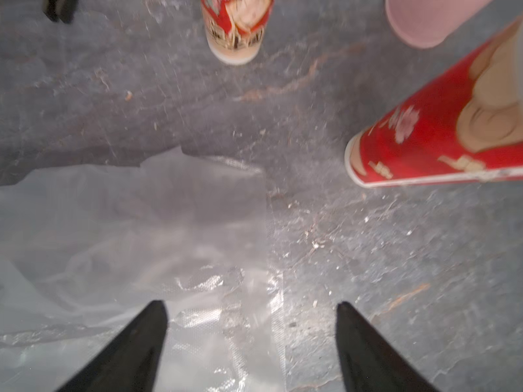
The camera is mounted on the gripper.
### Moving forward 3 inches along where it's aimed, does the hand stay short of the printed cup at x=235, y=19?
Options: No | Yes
Yes

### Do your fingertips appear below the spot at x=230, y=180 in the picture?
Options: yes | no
yes

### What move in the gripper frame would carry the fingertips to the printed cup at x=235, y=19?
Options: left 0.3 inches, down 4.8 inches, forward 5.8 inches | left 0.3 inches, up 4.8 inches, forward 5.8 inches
left 0.3 inches, up 4.8 inches, forward 5.8 inches

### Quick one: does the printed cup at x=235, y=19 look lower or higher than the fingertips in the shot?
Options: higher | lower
higher

